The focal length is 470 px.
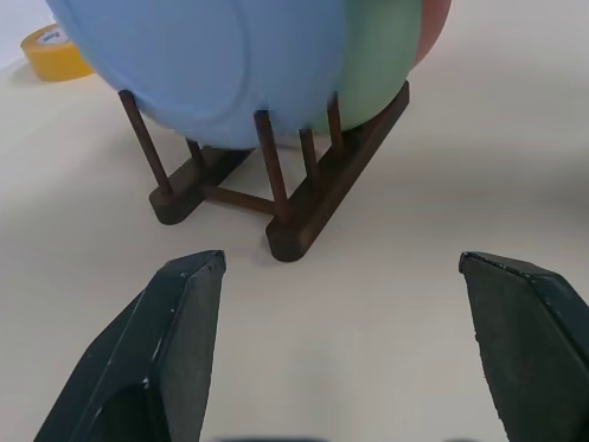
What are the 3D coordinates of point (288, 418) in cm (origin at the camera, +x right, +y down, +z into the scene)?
(-0.3, 8.1, 19.0)

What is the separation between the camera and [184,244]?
0.283 m

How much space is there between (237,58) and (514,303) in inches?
6.24

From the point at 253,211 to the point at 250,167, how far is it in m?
0.048

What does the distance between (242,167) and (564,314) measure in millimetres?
281

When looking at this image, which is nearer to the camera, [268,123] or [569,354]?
[569,354]

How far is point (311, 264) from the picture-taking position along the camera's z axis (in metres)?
0.256

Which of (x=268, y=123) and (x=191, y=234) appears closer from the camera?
(x=268, y=123)

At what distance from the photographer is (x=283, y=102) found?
0.705 feet

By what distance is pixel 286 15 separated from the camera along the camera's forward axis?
181mm

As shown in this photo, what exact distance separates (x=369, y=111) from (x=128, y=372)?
259 mm

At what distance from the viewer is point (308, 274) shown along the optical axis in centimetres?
25.1

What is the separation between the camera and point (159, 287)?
2.98 inches

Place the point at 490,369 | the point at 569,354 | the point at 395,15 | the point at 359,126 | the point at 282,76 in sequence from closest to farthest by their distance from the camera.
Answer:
the point at 569,354 < the point at 490,369 < the point at 282,76 < the point at 395,15 < the point at 359,126

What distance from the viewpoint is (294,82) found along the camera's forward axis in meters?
0.205

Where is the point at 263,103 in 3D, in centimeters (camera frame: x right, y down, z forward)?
(-1.4, -5.3, 21.6)

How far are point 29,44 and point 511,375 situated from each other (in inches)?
23.44

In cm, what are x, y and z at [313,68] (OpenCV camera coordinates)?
(0.8, -6.5, 20.1)

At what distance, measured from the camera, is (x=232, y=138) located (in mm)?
248

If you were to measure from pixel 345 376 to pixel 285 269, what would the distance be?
7.4 centimetres

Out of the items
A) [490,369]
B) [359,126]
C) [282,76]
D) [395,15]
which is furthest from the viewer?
[359,126]

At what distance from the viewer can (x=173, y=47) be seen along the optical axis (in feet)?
0.697

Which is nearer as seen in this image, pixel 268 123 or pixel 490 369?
pixel 490 369
